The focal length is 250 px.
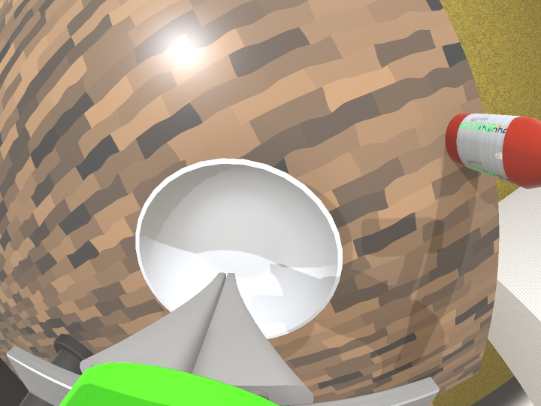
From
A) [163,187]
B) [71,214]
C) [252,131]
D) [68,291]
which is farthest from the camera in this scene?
[68,291]

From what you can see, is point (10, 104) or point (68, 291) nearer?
point (10, 104)

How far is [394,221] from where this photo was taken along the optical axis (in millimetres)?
179

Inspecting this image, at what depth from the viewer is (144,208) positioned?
0.468 feet

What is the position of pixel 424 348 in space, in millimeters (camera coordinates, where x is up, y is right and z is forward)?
(-178, 189, 228)

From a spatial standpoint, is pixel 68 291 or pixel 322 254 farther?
pixel 68 291

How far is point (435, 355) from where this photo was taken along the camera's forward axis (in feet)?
0.769

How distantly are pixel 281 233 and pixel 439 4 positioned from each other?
0.229 m

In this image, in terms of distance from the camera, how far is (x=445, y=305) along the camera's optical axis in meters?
0.206

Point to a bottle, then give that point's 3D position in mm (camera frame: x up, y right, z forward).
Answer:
[497,146], at (33, 133, 101)

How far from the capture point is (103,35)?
139 millimetres

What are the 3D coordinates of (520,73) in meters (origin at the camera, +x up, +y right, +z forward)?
(0.785, 1.513, 0.811)

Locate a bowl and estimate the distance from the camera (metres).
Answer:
(242,240), 0.183 metres

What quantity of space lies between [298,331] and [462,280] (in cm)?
17.8

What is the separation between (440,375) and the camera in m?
0.253

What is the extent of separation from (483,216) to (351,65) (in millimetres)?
182

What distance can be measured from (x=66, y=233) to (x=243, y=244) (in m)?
0.190

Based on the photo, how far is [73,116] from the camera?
0.525 feet

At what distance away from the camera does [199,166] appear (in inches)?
5.26
